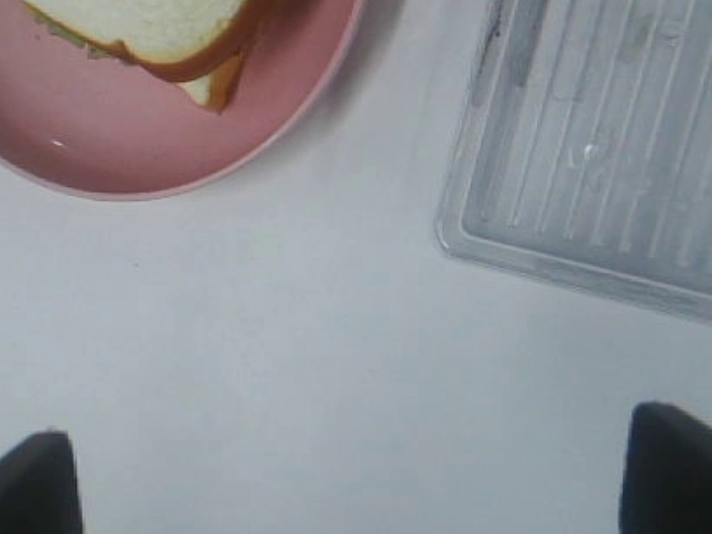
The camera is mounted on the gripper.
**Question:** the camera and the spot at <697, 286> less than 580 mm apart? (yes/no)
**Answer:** yes

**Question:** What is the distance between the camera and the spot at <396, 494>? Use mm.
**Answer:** approximately 370 mm

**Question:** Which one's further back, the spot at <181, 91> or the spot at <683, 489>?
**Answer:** the spot at <181, 91>

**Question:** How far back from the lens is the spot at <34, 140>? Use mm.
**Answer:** approximately 370 mm

